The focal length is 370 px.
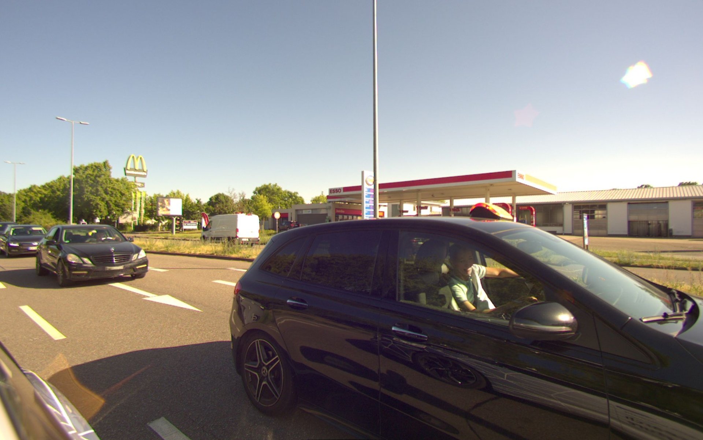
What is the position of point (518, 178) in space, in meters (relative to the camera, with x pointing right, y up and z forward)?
(15.39, 3.54, 32.59)

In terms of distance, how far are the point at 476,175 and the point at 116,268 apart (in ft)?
104

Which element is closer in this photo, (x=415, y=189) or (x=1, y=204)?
(x=415, y=189)

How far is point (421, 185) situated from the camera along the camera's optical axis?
126 ft

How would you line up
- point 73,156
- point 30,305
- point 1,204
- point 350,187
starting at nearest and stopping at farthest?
point 30,305
point 73,156
point 350,187
point 1,204

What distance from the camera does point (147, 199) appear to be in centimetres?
7814

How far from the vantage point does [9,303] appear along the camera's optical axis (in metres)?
7.01

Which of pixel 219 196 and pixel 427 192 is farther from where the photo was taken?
pixel 219 196

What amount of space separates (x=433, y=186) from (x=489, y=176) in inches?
227

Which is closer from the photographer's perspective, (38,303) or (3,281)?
(38,303)

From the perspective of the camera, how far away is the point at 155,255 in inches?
711

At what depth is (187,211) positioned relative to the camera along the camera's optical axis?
71297 mm

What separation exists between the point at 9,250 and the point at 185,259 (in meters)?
8.02

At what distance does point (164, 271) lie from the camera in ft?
37.9

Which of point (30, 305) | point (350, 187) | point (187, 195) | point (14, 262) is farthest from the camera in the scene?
point (187, 195)

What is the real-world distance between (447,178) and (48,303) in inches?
1339

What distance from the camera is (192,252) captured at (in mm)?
17185

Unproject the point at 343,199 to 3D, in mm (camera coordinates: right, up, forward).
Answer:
(-406, 2809, 54547)

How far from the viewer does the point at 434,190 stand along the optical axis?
4103cm

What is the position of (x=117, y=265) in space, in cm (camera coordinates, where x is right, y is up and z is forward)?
(-576, -115, 920)

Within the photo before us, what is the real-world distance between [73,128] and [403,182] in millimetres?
31272

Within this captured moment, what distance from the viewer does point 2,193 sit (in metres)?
57.5

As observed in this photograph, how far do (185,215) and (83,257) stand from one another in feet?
221
